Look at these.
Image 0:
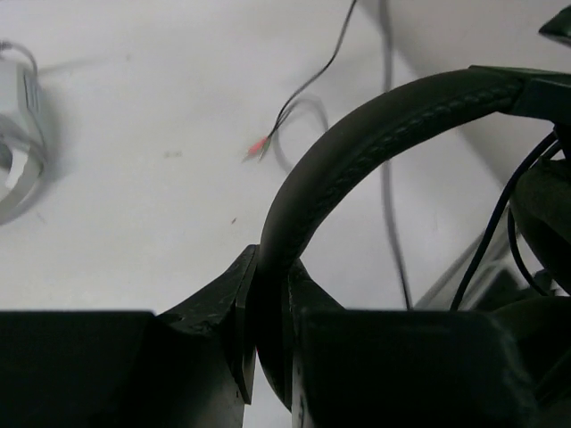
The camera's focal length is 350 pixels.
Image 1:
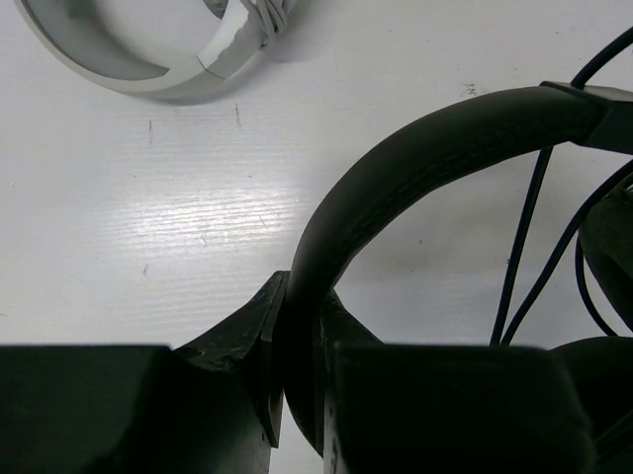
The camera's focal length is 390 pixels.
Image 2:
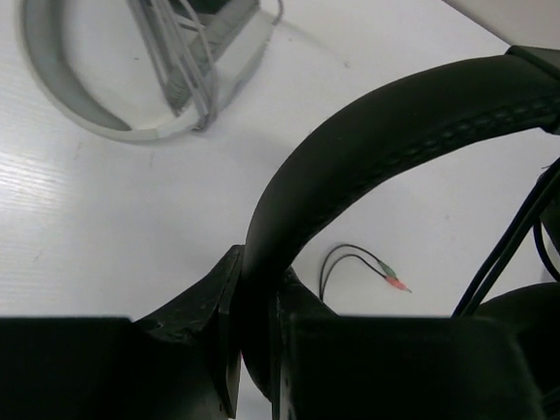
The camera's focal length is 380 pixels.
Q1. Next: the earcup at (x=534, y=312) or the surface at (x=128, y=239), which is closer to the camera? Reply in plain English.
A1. That's the earcup at (x=534, y=312).

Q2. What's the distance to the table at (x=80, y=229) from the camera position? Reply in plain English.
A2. Approximately 34.5 cm.

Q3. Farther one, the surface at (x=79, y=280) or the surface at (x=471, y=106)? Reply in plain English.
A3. The surface at (x=79, y=280) is the more distant one.

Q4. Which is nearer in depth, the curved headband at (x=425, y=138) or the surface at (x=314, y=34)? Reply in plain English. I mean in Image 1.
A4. The curved headband at (x=425, y=138) is the nearer one.

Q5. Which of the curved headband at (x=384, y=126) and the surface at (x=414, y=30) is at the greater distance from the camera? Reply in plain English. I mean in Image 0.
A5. The surface at (x=414, y=30), it's more distant.

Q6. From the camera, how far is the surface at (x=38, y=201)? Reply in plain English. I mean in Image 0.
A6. About 40.3 cm.

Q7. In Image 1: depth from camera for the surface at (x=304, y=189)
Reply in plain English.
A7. Somewhere near 28.3 cm.

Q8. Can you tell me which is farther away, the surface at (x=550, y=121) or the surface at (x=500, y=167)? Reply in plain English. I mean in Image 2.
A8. The surface at (x=500, y=167) is farther.

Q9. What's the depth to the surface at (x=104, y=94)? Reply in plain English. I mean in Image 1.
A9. The depth is 27.7 cm.

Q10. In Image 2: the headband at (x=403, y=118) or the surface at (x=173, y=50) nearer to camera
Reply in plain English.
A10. Going with the headband at (x=403, y=118).

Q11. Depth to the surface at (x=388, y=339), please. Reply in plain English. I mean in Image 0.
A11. Around 3.6 cm.

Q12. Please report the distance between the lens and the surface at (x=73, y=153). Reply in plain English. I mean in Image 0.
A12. Estimated at 43.6 cm.

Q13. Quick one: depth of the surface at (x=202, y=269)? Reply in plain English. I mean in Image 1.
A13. Close to 28.9 cm.

